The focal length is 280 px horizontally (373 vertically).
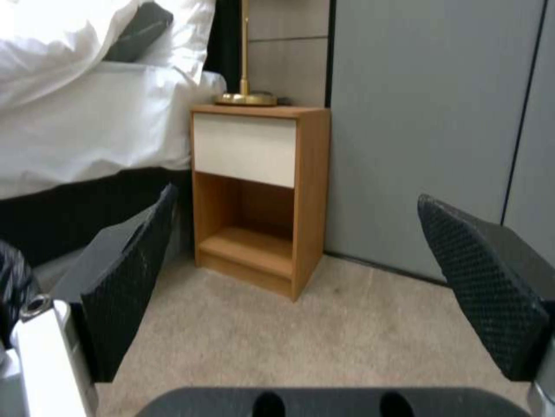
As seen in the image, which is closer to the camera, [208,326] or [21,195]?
[21,195]

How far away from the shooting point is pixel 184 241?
3.340ft

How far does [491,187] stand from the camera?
79.8cm

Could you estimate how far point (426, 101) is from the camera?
83.1 cm

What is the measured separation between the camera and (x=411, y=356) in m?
0.653

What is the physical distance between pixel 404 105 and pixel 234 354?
28.53 inches

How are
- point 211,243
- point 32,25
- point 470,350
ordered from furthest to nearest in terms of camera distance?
point 211,243
point 470,350
point 32,25

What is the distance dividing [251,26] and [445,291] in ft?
3.091

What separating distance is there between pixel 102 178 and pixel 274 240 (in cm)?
55.0

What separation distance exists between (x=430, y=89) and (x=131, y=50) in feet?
2.875

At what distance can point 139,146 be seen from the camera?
2.380 ft

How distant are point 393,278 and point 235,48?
2.727 feet

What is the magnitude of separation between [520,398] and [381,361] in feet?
0.910

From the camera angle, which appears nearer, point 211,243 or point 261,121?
point 261,121

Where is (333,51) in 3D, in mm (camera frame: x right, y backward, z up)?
(182, -923, 387)

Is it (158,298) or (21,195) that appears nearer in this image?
(21,195)

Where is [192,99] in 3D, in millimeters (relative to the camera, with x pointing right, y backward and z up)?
(-265, -867, 252)

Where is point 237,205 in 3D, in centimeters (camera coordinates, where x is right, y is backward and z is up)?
(-16.4, -115.5, 0.9)

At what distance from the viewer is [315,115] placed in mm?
813

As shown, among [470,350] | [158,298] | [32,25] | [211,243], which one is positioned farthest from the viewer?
[211,243]

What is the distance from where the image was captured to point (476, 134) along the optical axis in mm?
790

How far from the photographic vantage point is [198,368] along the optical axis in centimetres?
61.8

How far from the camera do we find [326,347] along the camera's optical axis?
2.215 feet
